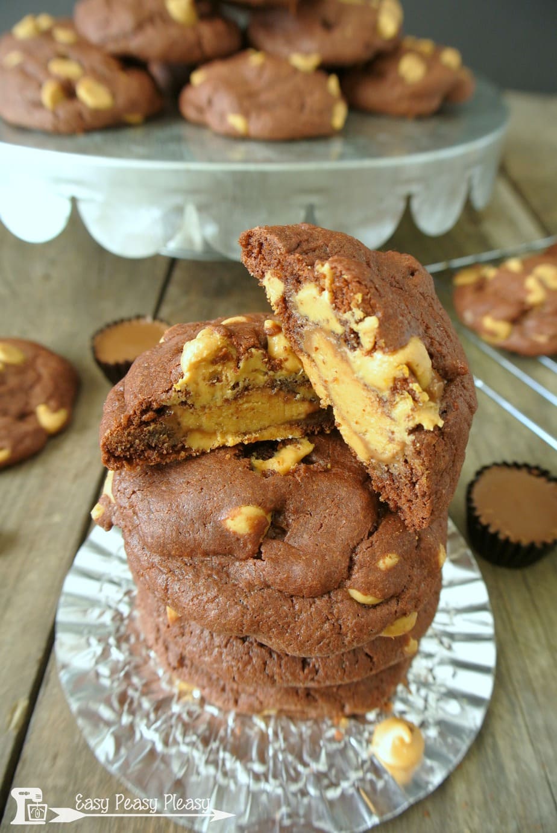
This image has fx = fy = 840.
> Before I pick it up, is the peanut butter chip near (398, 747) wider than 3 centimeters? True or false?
False
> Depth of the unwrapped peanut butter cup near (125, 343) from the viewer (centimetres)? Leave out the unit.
28.5
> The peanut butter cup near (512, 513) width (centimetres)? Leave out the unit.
3.0
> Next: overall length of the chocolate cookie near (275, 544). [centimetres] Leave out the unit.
7.4
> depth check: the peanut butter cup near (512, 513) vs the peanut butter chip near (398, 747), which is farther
peanut butter cup
